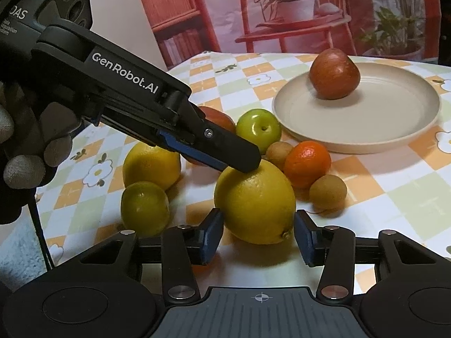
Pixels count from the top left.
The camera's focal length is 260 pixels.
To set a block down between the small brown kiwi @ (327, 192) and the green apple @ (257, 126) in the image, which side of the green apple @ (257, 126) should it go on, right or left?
right
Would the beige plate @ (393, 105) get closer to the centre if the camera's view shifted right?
yes
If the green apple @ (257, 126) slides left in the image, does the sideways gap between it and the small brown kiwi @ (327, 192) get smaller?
no
